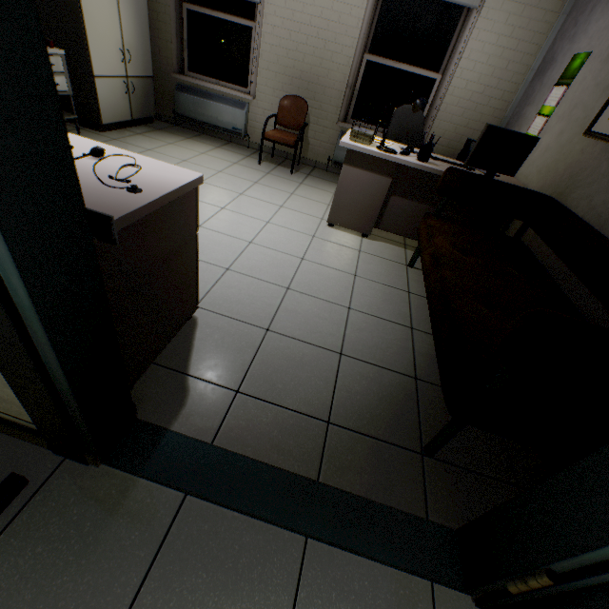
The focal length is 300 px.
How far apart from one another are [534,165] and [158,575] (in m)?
4.17

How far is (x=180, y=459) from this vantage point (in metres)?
1.27

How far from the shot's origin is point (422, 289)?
2818 millimetres

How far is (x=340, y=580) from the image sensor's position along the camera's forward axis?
3.62 feet

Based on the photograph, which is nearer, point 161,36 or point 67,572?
point 67,572

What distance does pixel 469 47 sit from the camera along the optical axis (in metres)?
3.88

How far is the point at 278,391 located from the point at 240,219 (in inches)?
80.2

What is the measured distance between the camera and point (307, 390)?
5.57 feet

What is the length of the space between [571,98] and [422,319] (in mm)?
2547

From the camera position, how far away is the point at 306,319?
2154 mm

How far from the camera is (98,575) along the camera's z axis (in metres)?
0.98

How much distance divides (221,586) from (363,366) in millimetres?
1241

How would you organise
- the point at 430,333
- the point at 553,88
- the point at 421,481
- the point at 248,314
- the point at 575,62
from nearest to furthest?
the point at 421,481 < the point at 248,314 < the point at 430,333 < the point at 575,62 < the point at 553,88

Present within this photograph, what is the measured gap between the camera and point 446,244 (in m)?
2.32

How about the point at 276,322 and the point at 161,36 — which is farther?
the point at 161,36

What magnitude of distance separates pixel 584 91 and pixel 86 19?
5167 mm

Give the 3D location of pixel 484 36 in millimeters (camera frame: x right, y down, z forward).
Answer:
(2247, -3338, 3795)

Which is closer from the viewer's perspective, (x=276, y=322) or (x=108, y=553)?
(x=108, y=553)

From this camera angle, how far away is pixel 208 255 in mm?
2490

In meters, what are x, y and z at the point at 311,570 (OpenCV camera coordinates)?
(0.03, 0.97, 1.11)

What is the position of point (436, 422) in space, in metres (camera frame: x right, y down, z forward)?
(0.75, 0.67, 1.72)

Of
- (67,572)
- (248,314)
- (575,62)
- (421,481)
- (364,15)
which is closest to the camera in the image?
(67,572)

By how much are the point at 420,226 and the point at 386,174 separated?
64 centimetres
